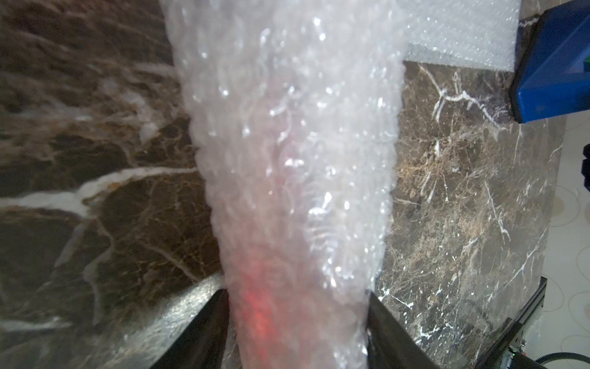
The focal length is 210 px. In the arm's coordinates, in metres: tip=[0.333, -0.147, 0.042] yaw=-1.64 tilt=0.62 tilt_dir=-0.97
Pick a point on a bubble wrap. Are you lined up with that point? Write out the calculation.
Bubble wrap: at (445, 40)
Spot straight below the gripper: (292, 301)
Offset right in the image ~ 0.166 m
Offset up in the image ~ 0.159 m
Image right, in the arm's axes = (cos(yaw), sin(yaw)) = (cos(-1.64), sin(-1.64)) = (-0.069, -0.998)
Image up, in the arm's axes = (-sin(yaw), cos(yaw)) = (0.998, -0.069)
Move = offset right * image right + offset up * image up = 0.166 * (-0.069, -0.998) + 0.159 * (0.998, -0.069) = (0.147, -0.177) m
New position = tip + move = (0.333, -0.147) + (0.147, -0.177) = (0.480, -0.324) m
Distance to move = sqrt(0.147**2 + (-0.177)**2) = 0.230 m
Lined up (within 0.02 m)? 0.230 >= 0.02, so no
